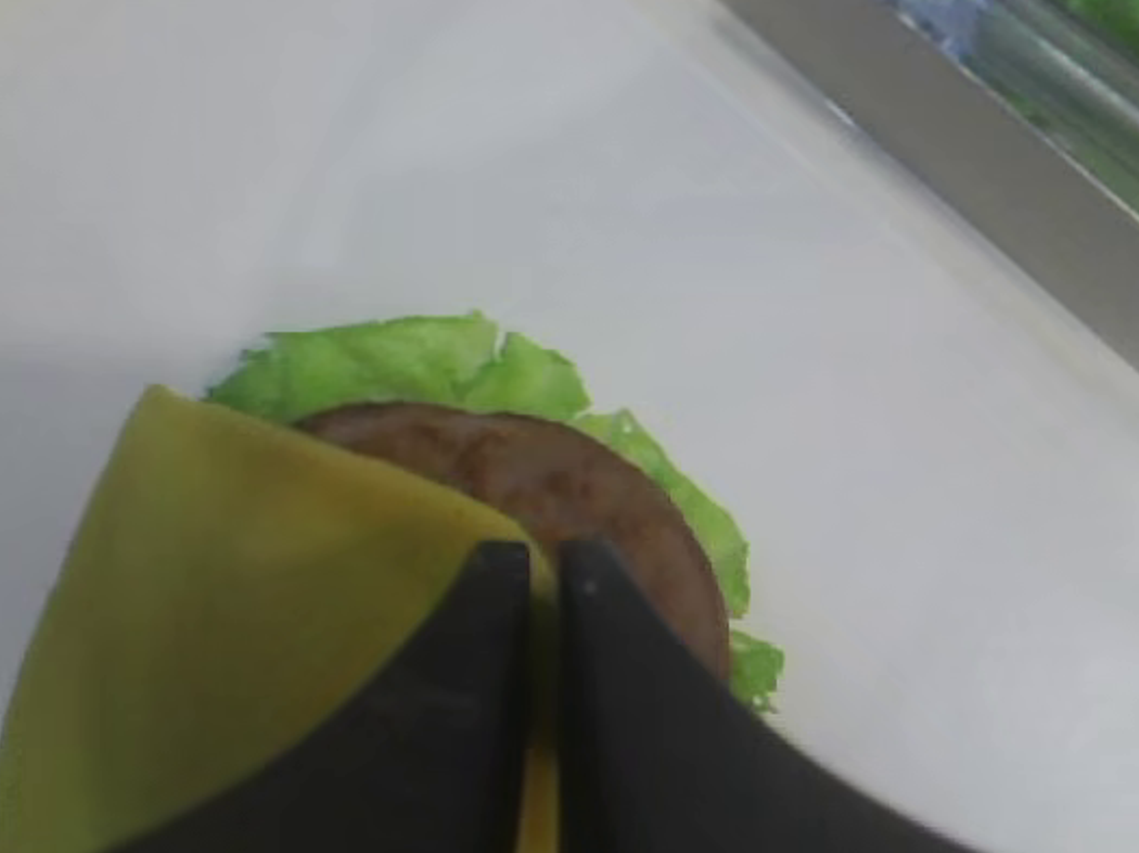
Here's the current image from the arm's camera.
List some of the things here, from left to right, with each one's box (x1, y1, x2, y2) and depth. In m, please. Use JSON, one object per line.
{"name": "green lettuce leaf", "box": [206, 313, 783, 710], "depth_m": 0.178}
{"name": "brown burger patty", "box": [297, 404, 729, 679], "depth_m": 0.156}

